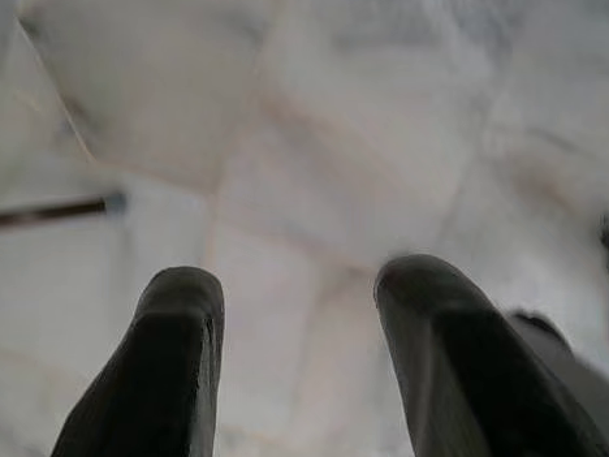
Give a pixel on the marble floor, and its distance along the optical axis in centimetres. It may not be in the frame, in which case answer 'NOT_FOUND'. [366, 86], 63.6 cm
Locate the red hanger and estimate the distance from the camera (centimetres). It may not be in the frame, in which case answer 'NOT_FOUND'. NOT_FOUND
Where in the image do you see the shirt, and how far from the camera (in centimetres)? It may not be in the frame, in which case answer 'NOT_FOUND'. NOT_FOUND
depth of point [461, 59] 62.6 cm.
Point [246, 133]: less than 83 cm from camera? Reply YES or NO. YES.
